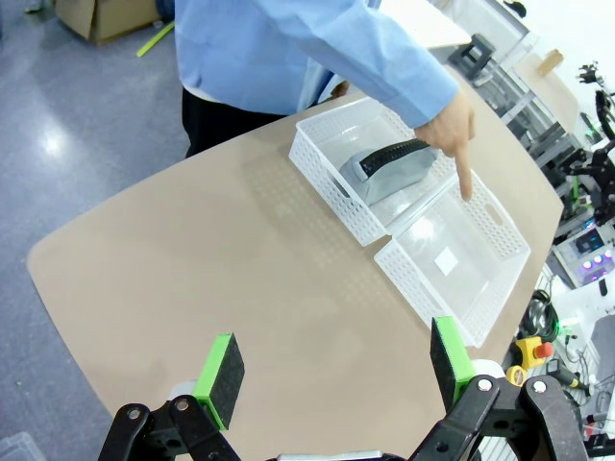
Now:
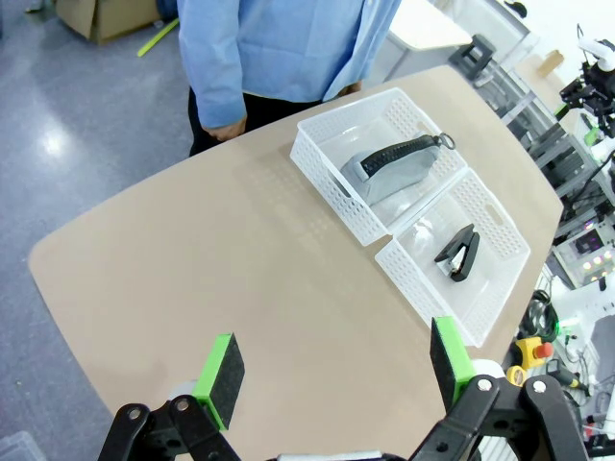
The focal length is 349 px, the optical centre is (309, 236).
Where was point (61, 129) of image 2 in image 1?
[60, 129]
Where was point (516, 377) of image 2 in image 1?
[516, 377]
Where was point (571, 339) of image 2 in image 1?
[571, 339]
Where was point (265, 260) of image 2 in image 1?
[264, 261]
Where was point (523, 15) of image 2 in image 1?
[522, 15]
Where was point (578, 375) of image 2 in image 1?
[578, 374]
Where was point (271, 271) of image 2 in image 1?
[270, 271]
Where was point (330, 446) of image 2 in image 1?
[329, 446]
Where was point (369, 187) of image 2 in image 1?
[368, 187]
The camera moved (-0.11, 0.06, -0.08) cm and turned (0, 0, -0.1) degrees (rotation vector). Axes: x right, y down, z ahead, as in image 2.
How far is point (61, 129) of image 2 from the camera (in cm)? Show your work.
Match in image 1: (60, 129)
Lens distortion: too large to triangulate
Depth: about 132.6 cm
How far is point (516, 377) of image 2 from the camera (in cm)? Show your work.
Match in image 1: (516, 377)
Lens distortion: too large to triangulate
Depth: about 67.8 cm
